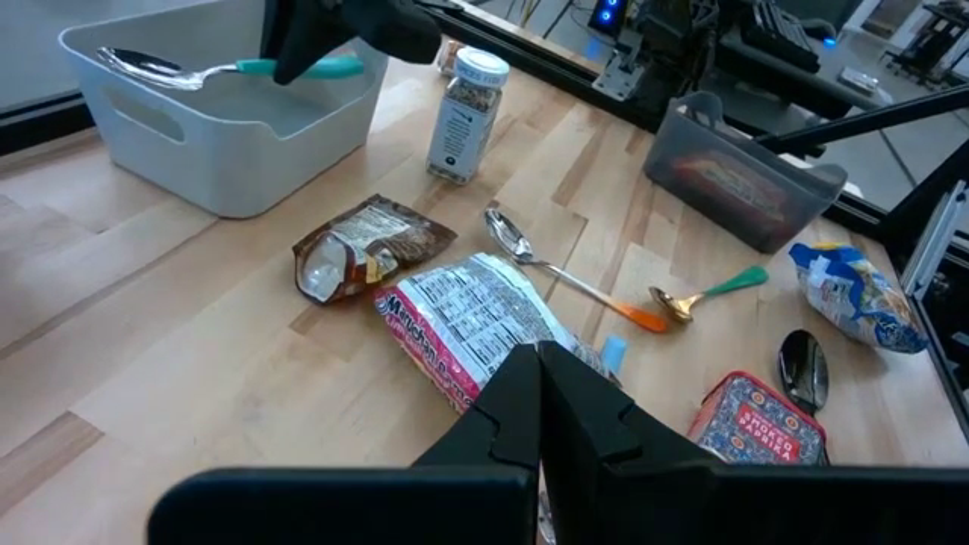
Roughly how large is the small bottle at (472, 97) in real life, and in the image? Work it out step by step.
Real size ≈ 11.1 cm
Endpoints: (448, 178), (486, 52)
Size in pixels = √((486 − 448)² + (178 − 52)²) = 132 px
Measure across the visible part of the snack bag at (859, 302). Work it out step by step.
Real size ≈ 12.8 cm
Endpoints: (801, 244), (908, 351)
Size in pixels = √((908 − 801)² + (351 − 244)²) = 151 px
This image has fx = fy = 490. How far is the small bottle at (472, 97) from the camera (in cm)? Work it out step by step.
Distance from the camera = focal length × real size ÷ size in pixels = 490 × 11.1 ÷ 132 = 41.2 cm
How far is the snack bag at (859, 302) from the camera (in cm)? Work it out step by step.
Distance from the camera = focal length × real size ÷ size in pixels = 490 × 12.8 ÷ 151 = 41.5 cm
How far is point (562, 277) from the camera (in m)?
0.400
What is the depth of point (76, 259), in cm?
28.3
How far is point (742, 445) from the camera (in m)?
0.272
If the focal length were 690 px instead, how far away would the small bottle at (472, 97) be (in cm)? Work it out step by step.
Distance from the camera = focal length × real size ÷ size in pixels = 690 × 11.1 ÷ 132 = 58.0 cm
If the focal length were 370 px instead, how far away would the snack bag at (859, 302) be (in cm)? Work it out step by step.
Distance from the camera = focal length × real size ÷ size in pixels = 370 × 12.8 ÷ 151 = 31.4 cm
